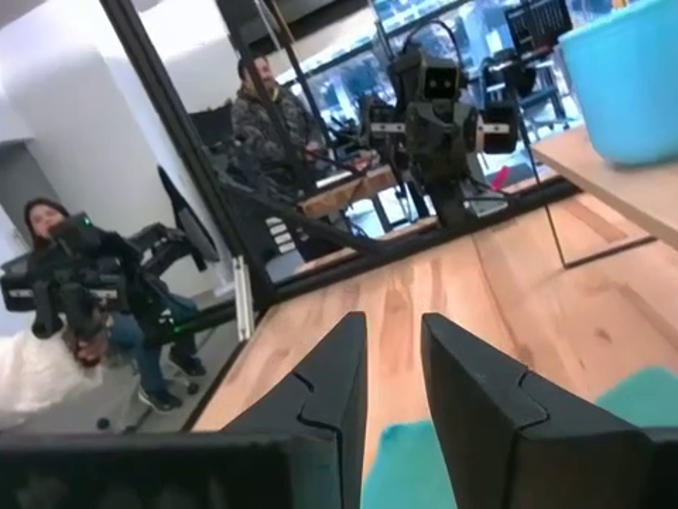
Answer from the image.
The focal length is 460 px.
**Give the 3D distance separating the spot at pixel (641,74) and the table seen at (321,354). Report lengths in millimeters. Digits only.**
261

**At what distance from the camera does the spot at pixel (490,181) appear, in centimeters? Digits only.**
80.9

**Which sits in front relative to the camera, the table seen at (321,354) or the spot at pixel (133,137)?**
table seen at (321,354)

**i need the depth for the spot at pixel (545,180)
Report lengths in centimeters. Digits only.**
75.0

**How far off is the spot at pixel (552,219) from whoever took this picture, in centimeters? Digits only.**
63.8

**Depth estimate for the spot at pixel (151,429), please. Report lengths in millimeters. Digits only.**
2472

